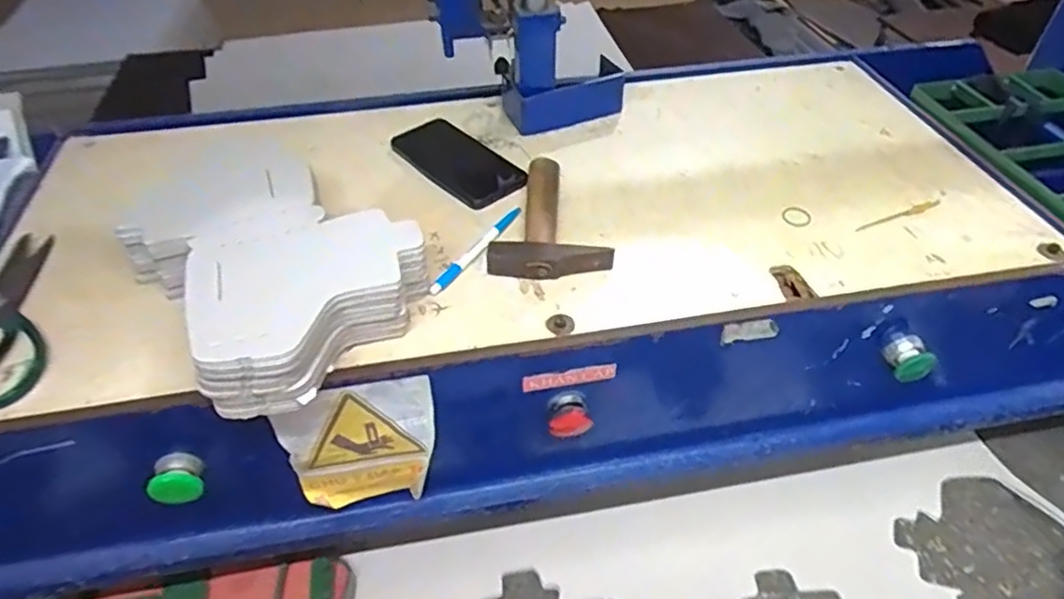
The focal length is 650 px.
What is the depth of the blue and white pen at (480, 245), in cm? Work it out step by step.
Edges: (430, 294), (518, 207)
Actual span across the view: about 11.6 cm
Span in pixels = sqrt((518 - 430)^2 + (294 - 207)^2) = 124 px
Depth = focal length * actual span / span in pixels = 650 * 11.6 / 124 = 60.8 cm
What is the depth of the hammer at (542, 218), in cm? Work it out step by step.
Edges: (487, 248), (614, 249)
Actual span across the view: about 12.4 cm
Span in pixels = sqrt((614 - 487)^2 + (249 - 248)^2) = 127 px
Depth = focal length * actual span / span in pixels = 650 * 12.4 / 127 = 63.5 cm
